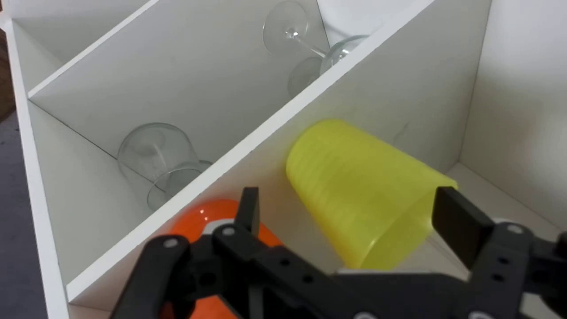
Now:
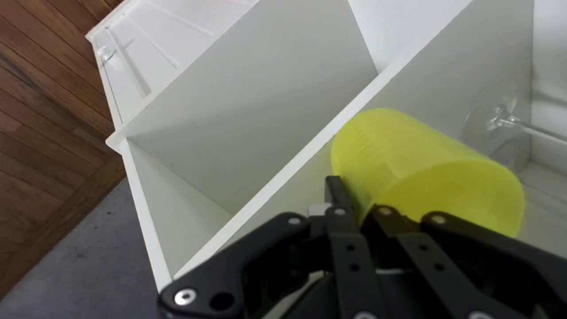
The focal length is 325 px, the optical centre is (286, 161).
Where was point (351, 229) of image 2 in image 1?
on the gripper
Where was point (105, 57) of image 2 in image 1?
out of view
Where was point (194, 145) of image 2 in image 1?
[80, 37]
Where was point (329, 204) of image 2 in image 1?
on the gripper
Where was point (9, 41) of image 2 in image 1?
out of view
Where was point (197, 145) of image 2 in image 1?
[83, 39]
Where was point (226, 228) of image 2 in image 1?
[67, 63]
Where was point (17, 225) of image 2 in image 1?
out of view
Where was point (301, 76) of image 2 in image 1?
out of view
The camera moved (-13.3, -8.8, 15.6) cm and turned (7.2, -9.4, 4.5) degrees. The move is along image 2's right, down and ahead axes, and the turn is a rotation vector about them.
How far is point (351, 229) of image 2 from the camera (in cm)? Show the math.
Same point in image 1: it moves with the camera, so can't triangulate
Depth ≈ 11.4 cm
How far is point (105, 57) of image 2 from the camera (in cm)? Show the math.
Same point in image 1: out of view, so can't triangulate
Depth ≈ 70.9 cm
